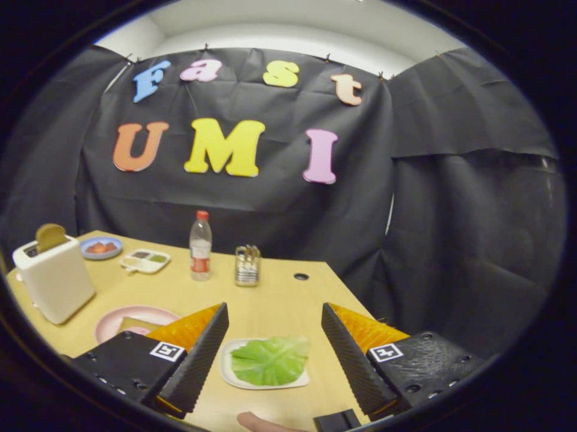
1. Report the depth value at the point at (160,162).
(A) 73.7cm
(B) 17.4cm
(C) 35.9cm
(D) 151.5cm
A
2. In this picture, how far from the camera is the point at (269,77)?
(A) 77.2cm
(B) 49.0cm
A
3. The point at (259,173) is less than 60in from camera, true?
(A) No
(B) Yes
B
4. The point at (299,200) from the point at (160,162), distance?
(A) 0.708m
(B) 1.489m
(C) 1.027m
A
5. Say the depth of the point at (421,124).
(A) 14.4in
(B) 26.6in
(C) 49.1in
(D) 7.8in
B
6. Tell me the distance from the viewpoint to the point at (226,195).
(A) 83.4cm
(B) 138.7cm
A
